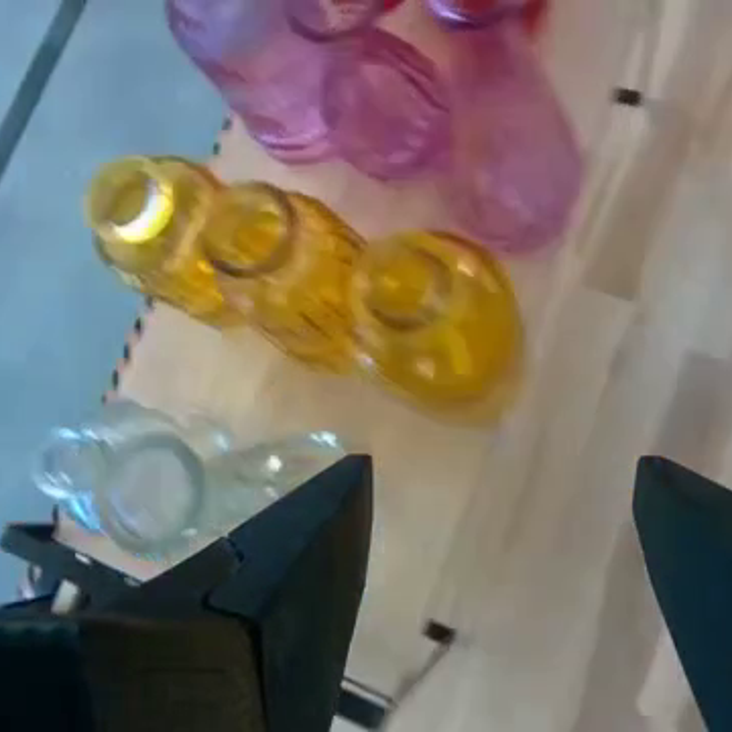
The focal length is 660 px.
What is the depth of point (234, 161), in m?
0.362
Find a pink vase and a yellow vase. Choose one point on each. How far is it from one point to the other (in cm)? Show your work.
Pink vase: pixel (261, 64), depth: about 28.1 cm
Yellow vase: pixel (149, 206), depth: about 25.8 cm
Gap across the image: about 7.7 cm
Depth gap = 28.1 - 25.8 = 2.3 cm
Straight-line distance = sqrt(gap across the image^2 + depth gap^2) = sqrt(7.7^2 + 2.3^2) = 8.0 cm
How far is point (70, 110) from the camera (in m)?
1.620
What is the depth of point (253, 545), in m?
0.073
